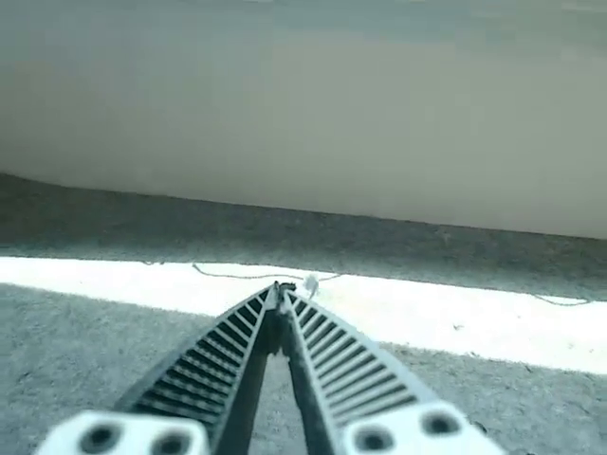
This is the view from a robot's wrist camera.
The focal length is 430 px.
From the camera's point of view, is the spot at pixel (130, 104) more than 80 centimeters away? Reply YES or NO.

NO

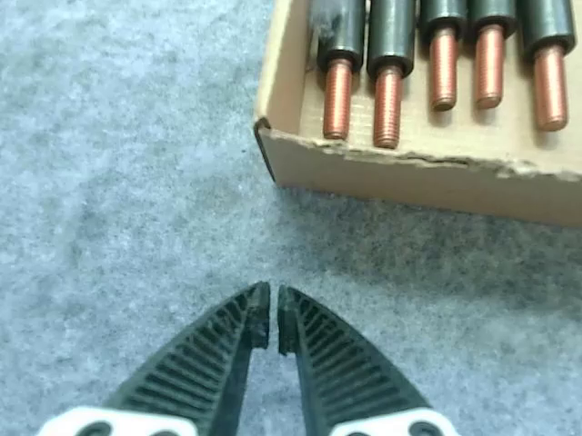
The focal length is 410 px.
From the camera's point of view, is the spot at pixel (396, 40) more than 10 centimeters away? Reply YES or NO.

YES

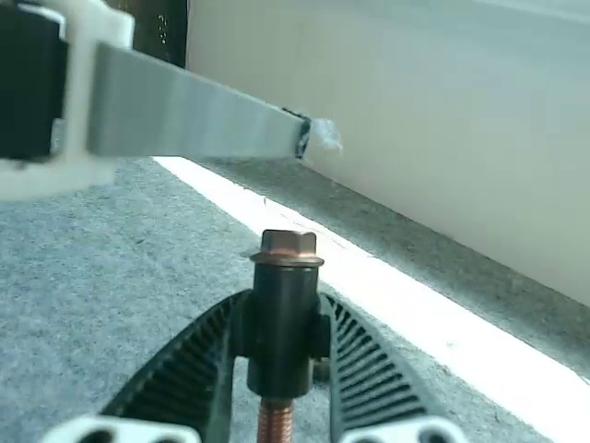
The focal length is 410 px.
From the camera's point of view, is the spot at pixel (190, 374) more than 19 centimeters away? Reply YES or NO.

NO

